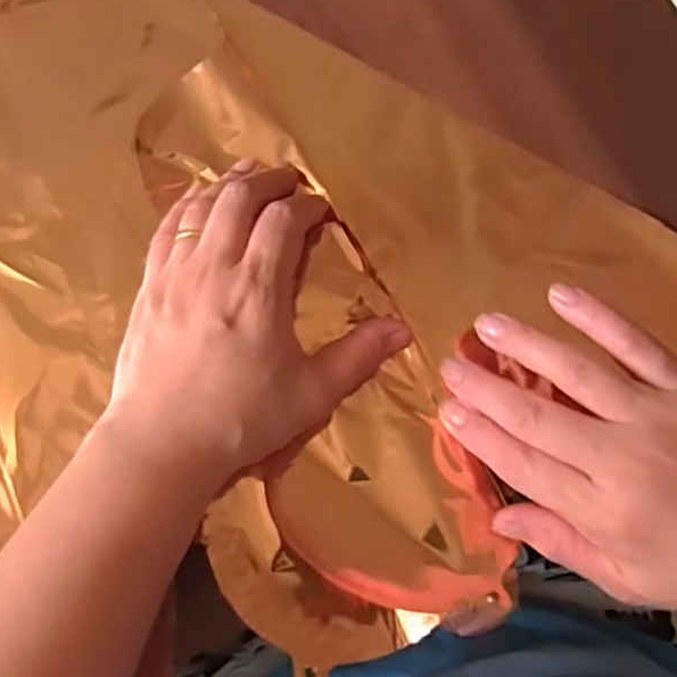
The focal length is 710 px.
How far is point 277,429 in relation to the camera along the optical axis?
28.7cm

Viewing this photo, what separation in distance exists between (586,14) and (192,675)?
47.7 cm

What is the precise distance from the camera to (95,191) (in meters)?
0.338

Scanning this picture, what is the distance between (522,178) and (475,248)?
0.146 ft

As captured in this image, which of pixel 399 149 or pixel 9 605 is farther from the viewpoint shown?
pixel 399 149

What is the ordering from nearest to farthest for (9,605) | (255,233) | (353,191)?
1. (9,605)
2. (255,233)
3. (353,191)

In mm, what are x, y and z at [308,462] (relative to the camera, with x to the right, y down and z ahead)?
(-14, 55, 318)

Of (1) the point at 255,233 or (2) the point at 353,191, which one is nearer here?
(1) the point at 255,233

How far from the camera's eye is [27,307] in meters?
0.320

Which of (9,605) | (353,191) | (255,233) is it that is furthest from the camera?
(353,191)

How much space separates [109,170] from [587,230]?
23.4 centimetres

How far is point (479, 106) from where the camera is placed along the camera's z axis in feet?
1.178

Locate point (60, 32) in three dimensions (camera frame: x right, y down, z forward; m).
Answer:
(-0.144, -0.159, 0.356)

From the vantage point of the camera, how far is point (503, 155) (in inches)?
13.98

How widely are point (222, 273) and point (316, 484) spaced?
0.102m

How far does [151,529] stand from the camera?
263 mm

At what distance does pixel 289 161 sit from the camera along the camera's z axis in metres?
0.344

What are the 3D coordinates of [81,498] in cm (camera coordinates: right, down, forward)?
(-9.5, 5.9, 25.5)

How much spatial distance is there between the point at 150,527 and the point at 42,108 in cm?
22.0

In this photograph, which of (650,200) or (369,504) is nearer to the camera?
(369,504)

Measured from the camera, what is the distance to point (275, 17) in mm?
361

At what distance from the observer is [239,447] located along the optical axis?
279 mm

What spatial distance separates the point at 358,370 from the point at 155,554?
112 millimetres
